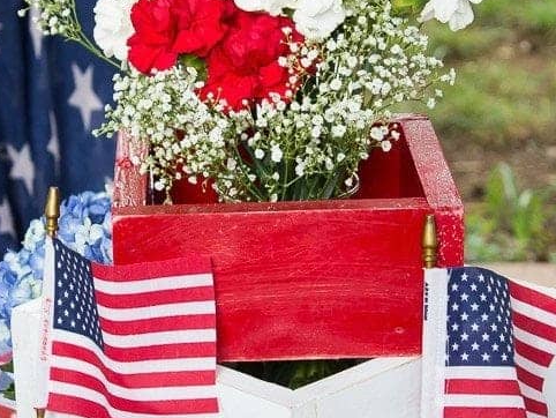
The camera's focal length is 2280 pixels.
> depth from camera for the red wooden box near 314,256
Tell me briefly.
Close to 1.38 m.
> From the camera's point of view, is the flower arrangement near 268,36 more than 2.9 m away?
no
> Estimate the camera's range to pixel 461,394. Tell me briefly.
1.37 m.
> What's the spatial distance between pixel 397,34 and pixel 461,394? Tell me briefly.
About 0.22 m apart.
> Estimate how far from the lens pixel 352,126 is. Tell me briefly.
Around 1.40 m.
